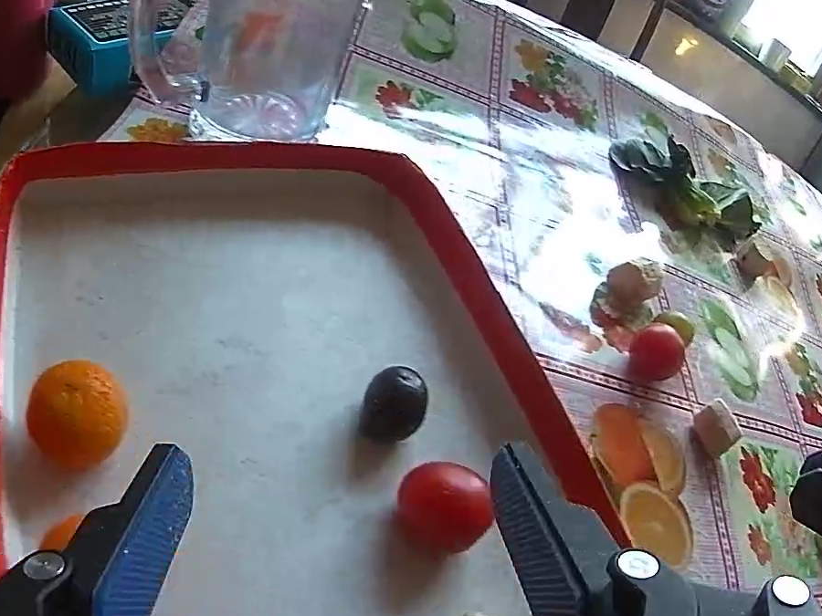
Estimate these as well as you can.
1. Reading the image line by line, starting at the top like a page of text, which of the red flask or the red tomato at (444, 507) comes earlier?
the red flask
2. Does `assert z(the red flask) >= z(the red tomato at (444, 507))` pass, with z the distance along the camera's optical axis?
yes
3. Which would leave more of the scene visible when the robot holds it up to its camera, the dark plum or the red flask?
the dark plum
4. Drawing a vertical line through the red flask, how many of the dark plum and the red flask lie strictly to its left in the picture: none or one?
none
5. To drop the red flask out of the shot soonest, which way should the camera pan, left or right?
right
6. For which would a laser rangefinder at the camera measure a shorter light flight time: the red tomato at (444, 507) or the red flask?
the red tomato
